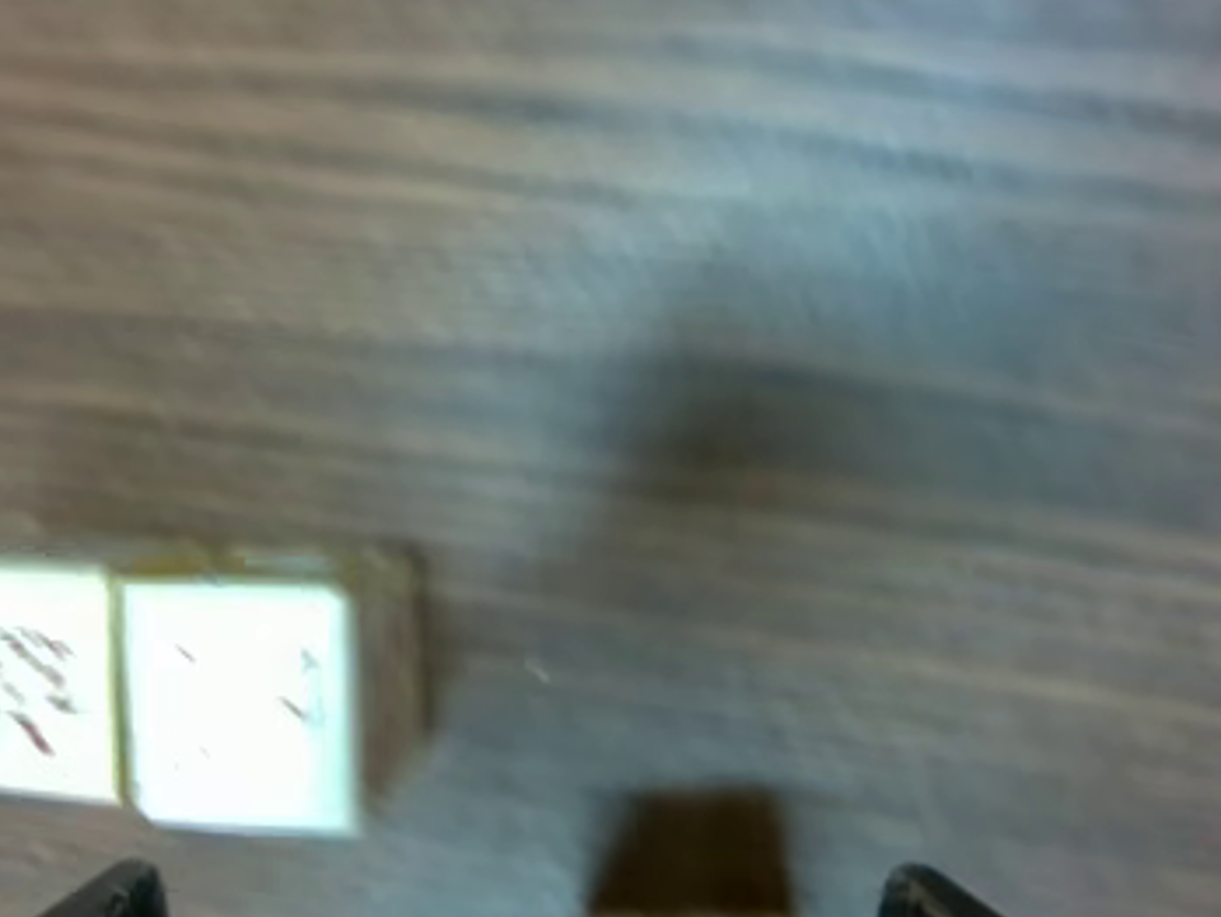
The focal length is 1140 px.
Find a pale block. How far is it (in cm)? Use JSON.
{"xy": [1, 621], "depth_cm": 14.1}
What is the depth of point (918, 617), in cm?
14.9
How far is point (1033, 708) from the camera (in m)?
0.148
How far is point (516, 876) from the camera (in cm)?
16.4
